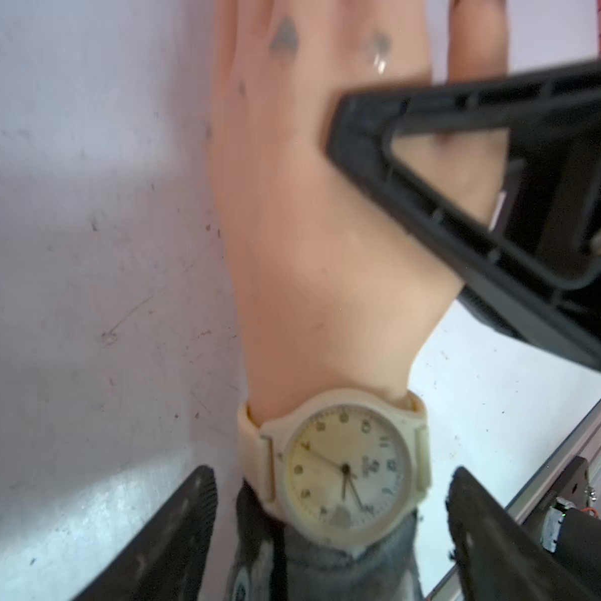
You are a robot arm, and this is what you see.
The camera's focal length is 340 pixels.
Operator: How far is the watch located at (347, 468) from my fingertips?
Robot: About 1.3 centimeters
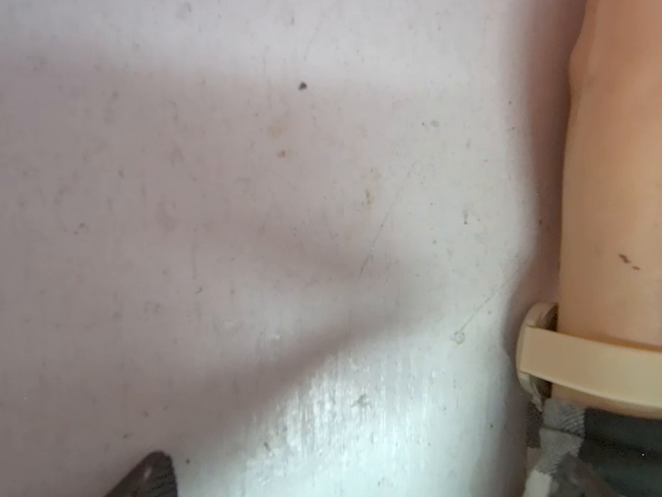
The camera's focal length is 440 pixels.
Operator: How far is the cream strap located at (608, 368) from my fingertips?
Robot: About 8.3 centimeters
